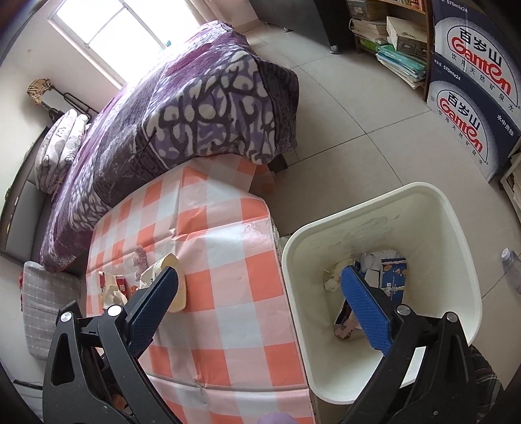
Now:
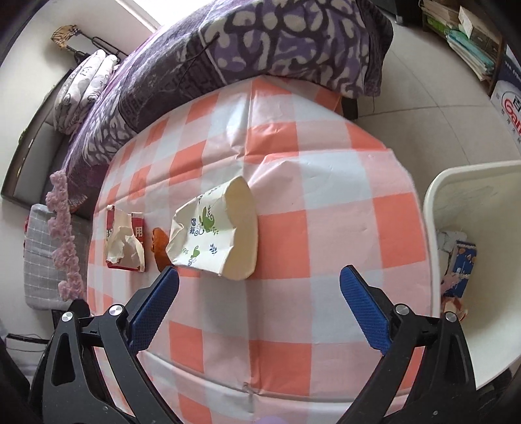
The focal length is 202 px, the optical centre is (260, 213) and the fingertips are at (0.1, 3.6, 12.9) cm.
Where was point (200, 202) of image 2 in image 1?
[153, 268]
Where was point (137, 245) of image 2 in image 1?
[122, 297]
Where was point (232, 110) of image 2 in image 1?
[170, 197]
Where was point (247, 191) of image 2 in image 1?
[176, 261]
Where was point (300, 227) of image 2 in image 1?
[207, 279]
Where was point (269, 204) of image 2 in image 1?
[190, 267]
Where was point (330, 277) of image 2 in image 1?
[224, 308]
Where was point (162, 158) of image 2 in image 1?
[131, 234]
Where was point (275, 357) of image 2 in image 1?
[207, 359]
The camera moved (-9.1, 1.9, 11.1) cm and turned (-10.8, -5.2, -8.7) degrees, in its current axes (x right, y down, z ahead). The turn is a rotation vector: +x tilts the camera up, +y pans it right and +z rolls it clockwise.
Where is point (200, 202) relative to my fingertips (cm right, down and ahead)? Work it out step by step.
Same point in image 1: (153, 268)
Lens distortion: too large to triangulate
Depth ≈ 17.7 cm
Right of the camera ≈ -5.5 cm
Down from the camera ≈ -1.0 cm
From the fingertips = (right, down, depth) − fingertips = (-5.5, -1.0, 17.7) − (0.1, 3.6, 12.9) = (-5.6, -4.6, 4.8) cm
Between the fingers? no
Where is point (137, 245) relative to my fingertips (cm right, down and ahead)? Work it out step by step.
Same point in image 1: (122, 297)
Lens distortion: too large to triangulate
Depth ≈ 22.3 cm
Right of the camera ≈ -15.9 cm
Down from the camera ≈ 4.1 cm
From the fingertips = (right, down, depth) − fingertips = (-15.9, 4.1, 22.3) − (0.1, 3.6, 12.9) = (-16.0, 0.5, 9.4) cm
Between the fingers? no
